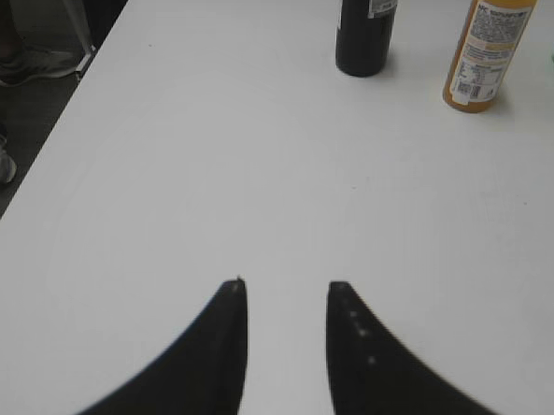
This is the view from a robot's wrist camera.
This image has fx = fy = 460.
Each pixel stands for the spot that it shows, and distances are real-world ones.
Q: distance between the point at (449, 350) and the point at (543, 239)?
13.1 centimeters
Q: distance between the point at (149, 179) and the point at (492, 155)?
32.4 centimeters
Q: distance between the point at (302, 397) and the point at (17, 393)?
19.3 centimeters
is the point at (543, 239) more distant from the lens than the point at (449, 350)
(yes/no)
yes
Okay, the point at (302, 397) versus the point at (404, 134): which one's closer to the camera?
the point at (302, 397)
